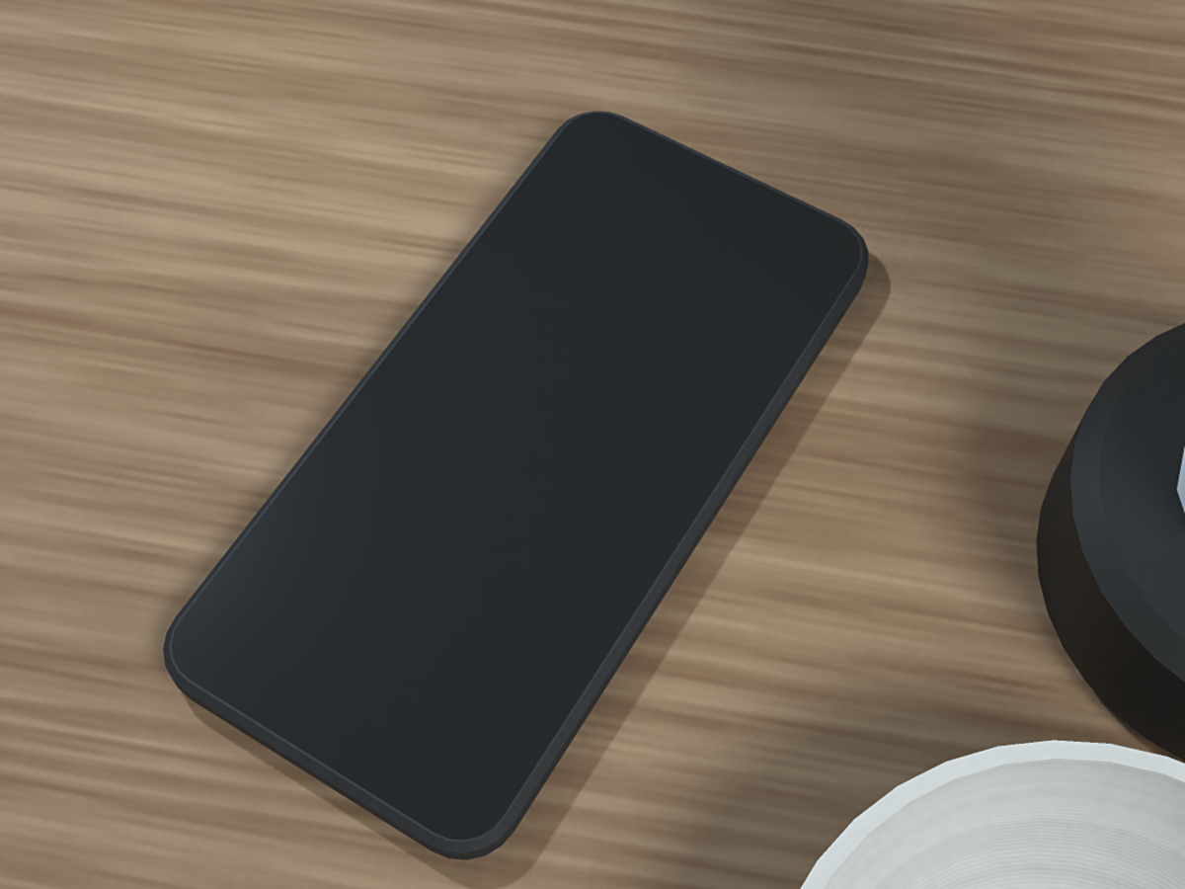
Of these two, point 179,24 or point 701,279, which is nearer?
point 701,279

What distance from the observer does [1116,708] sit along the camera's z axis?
0.978 feet

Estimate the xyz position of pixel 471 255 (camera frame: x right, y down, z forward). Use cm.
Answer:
(-2.5, -4.0, 34.4)

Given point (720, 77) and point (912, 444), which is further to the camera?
point (720, 77)

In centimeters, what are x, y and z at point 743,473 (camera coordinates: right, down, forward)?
(3.0, 0.6, 32.8)

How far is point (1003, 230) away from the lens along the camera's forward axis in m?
0.355

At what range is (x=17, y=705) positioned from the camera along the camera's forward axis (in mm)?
307

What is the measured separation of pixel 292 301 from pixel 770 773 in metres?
0.141

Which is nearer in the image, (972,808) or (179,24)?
(972,808)

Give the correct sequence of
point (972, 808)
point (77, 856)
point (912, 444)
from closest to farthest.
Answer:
point (972, 808) → point (77, 856) → point (912, 444)

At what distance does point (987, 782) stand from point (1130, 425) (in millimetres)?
71

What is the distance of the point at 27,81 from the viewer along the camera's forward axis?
378 millimetres

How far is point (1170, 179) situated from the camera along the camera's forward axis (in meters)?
0.361

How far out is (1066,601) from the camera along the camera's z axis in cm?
29.9

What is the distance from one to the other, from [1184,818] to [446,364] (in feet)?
0.528

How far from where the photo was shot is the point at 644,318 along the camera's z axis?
1.102ft

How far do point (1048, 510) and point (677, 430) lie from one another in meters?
0.072

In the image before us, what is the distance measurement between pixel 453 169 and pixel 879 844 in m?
0.178

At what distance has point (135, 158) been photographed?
1.205 feet

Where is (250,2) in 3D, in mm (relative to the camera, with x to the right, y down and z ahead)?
(-81, -105, 389)

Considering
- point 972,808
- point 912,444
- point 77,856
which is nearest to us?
point 972,808

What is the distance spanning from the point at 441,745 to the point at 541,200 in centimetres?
12.1

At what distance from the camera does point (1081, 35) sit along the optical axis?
381mm
